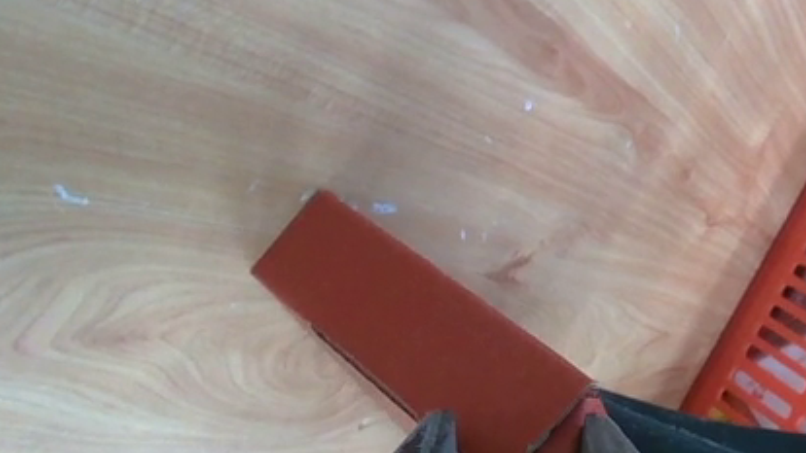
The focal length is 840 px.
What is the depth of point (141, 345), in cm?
17.0
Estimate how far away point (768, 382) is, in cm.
50.9
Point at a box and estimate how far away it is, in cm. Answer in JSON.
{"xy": [421, 321], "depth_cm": 16.6}
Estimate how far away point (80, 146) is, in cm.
13.8
